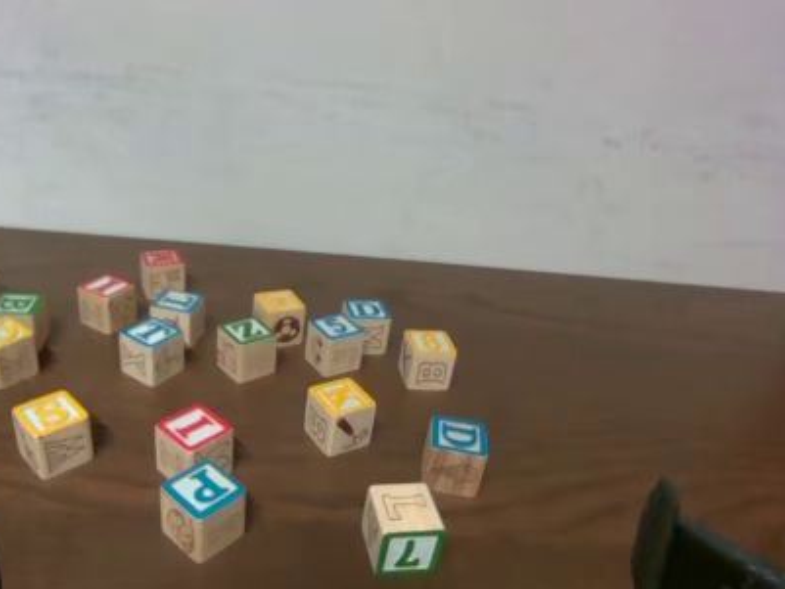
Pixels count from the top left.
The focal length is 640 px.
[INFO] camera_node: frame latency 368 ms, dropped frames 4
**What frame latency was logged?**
The logged frame latency was 368 ms.

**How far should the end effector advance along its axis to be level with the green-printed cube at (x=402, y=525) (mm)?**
158

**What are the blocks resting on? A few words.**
A dark brown surface

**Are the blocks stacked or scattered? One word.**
Scattered

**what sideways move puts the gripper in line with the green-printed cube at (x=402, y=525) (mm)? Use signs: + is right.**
+40

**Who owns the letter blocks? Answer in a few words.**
Can't tell from the photo.

